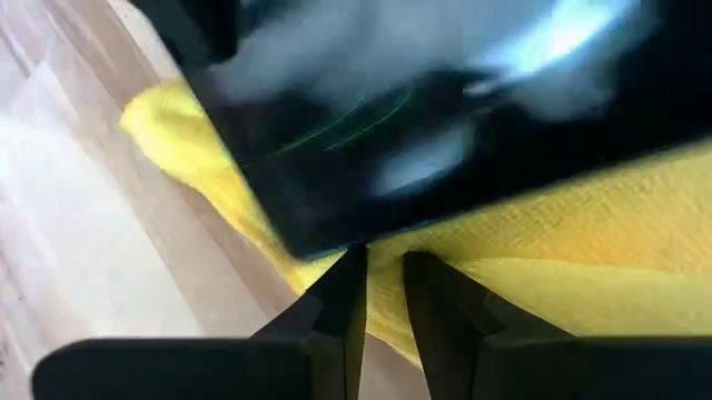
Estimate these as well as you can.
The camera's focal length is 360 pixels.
**Pick the farther one: the surface at (x=31, y=141) or the surface at (x=417, y=231).**
The surface at (x=31, y=141) sits farther back.

**Can you tell how far the surface at (x=145, y=191) is from the camera?**
6.1 inches, roughly.

**Can you see whether the surface at (x=131, y=76) or the surface at (x=332, y=201) is farther from the camera?**
The surface at (x=131, y=76) lies farther out.

**Work out how far the surface at (x=145, y=191) is from the surface at (x=31, y=141).**
Around 3.2 inches, point to point.

**I'm wondering how far the surface at (x=332, y=201) is from the surface at (x=416, y=357).**
Around 2.2 inches.

**How far does the surface at (x=416, y=357) lie from the point of view of this shot?**
Depth: 4.4 inches.

